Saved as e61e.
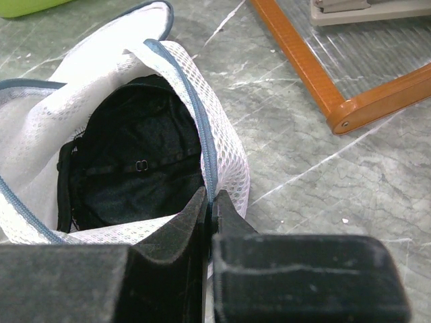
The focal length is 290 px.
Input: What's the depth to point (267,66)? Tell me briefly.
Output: Roughly 29.0cm.
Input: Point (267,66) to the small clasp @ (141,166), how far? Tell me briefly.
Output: About 15.6cm, straight-line.
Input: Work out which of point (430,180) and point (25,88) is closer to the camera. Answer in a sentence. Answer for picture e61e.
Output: Pretty sure it's point (25,88).
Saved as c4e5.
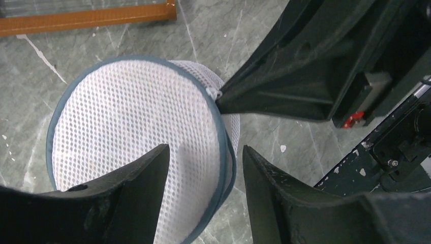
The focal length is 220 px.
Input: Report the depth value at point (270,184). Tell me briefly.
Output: Approximately 8.2cm.
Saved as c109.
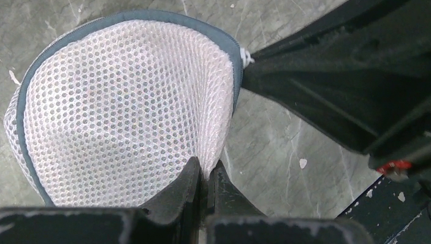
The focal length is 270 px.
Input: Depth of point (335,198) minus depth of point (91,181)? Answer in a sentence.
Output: The gap is 12.3cm.
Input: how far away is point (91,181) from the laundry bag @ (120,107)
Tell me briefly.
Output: Around 5.0cm, point to point.
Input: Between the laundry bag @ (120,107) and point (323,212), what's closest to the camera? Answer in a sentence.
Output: The laundry bag @ (120,107) sits closer.
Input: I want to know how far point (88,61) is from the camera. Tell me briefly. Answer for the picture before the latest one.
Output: Somewhere near 29.2cm.
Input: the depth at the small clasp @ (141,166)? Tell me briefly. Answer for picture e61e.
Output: 24.5cm.
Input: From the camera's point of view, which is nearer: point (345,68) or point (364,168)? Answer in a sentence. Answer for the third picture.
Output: I'd say point (345,68).
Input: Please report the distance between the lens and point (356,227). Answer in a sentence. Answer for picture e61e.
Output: It's 22.0cm away.
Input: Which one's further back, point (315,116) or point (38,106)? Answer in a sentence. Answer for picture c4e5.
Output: My answer is point (38,106).
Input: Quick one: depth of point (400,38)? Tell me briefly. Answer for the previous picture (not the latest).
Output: Around 9.0cm.
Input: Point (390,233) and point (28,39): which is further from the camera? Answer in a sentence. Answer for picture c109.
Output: Point (390,233), it's more distant.
